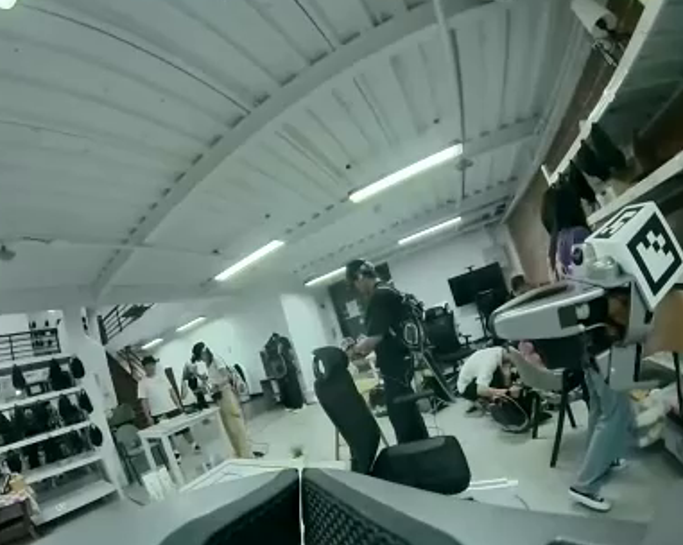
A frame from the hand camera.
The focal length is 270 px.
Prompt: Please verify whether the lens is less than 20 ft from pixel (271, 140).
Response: Yes.

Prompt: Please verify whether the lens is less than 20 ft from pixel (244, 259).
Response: Yes.

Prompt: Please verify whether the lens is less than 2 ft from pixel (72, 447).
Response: No.

